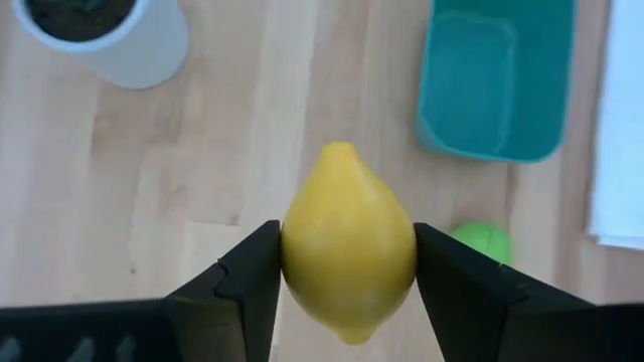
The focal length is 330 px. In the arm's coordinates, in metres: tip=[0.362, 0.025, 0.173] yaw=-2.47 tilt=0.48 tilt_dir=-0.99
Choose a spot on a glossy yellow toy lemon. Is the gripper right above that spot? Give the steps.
Glossy yellow toy lemon: pixel (347, 231)
Spot straight below the gripper: (354, 240)
Offset right in the picture ≈ -0.005 m
Offset up in the picture ≈ 0.004 m
Picture right, in the arm's axes = (cos(yaw), sin(yaw)) = (cos(-2.47), sin(-2.47)) = (-0.783, -0.622)
Picture up, in the arm's axes = (-sin(yaw), cos(yaw)) = (0.622, -0.783)
Move = offset right * picture right + offset up * picture up = -0.005 * (-0.783, -0.622) + 0.004 * (0.622, -0.783) = (0.006, 0.000) m
New position = tip + move = (0.362, 0.025) + (0.006, 0.000) = (0.368, 0.025) m
Length of the move = sqrt(0.006^2 + 0.000^2) = 0.006 m
Lined up (within 0.02 m)? 0.006 < 0.02, so yes
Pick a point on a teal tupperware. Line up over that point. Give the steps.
Teal tupperware: pixel (493, 102)
Spot straight below the gripper: (354, 240)
Offset right in the picture ≈ 0.150 m
Offset up in the picture ≈ 0.116 m
Picture right, in the arm's axes = (cos(yaw), sin(yaw)) = (cos(-2.47), sin(-2.47)) = (-0.783, -0.622)
Picture up, in the arm's axes = (-sin(yaw), cos(yaw)) = (0.622, -0.783)
Move = offset right * picture right + offset up * picture up = 0.150 * (-0.783, -0.622) + 0.116 * (0.622, -0.783) = (-0.045, -0.184) m
New position = tip + move = (0.362, 0.025) + (-0.045, -0.184) = (0.317, -0.159) m
Length of the move = sqrt((-0.045)^2 + (-0.184)^2) = 0.189 m
Already lined up (within 0.02 m)? 0.189 >= 0.02, so no
